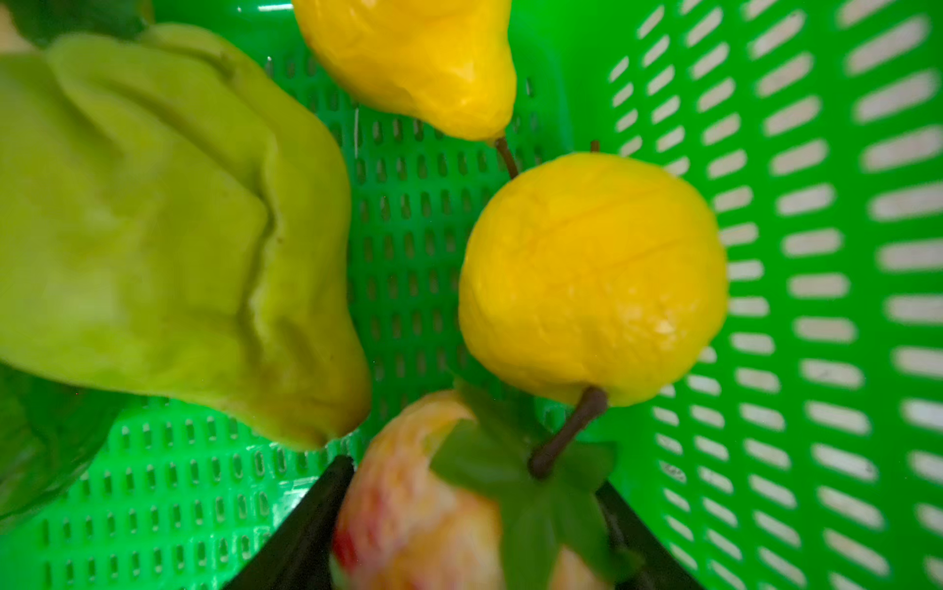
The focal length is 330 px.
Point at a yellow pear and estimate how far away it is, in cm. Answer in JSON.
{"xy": [417, 58], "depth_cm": 6.9}
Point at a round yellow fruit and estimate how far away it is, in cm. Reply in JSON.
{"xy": [594, 285], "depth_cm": 5.8}
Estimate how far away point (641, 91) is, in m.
0.089
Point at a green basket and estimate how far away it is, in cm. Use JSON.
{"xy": [781, 472], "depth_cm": 6.7}
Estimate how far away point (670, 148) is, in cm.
8.3
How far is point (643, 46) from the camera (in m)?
0.087
